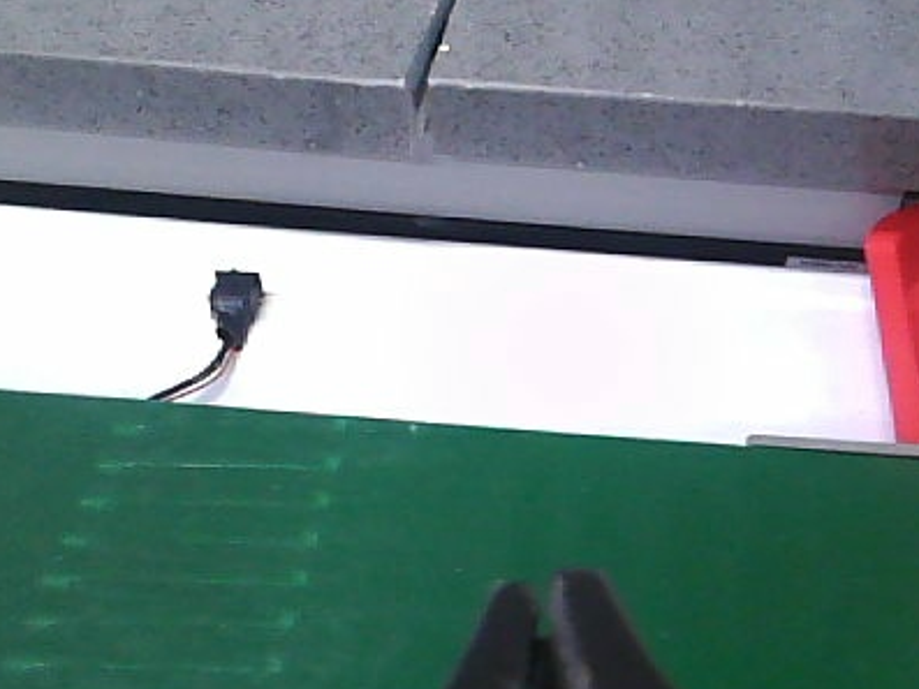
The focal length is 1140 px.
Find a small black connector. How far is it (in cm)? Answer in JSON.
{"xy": [237, 292], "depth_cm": 51.6}
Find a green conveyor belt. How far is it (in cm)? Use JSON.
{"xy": [93, 613], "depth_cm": 34.1}
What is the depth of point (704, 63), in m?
0.503
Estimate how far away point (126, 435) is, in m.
0.387
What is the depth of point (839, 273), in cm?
54.9
